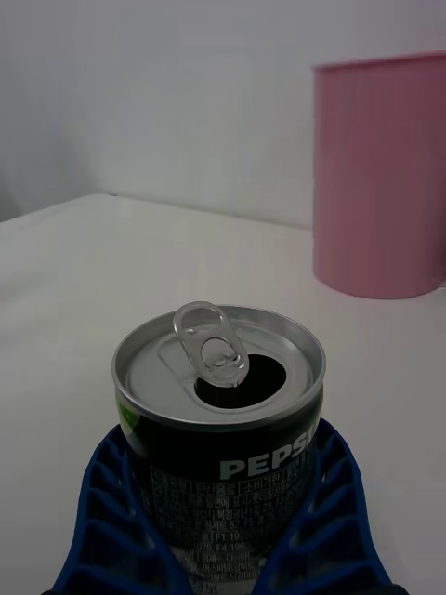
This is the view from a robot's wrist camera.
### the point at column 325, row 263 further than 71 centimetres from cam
no

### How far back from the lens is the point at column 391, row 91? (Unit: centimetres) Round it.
Its depth is about 29 centimetres.

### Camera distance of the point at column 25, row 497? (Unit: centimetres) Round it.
Roughly 24 centimetres from the viewpoint.

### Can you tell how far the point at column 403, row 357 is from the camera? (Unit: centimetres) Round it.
About 32 centimetres.

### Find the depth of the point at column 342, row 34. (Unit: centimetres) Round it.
Close to 43 centimetres.

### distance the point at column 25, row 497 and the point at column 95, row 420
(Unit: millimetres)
It's about 69 millimetres.

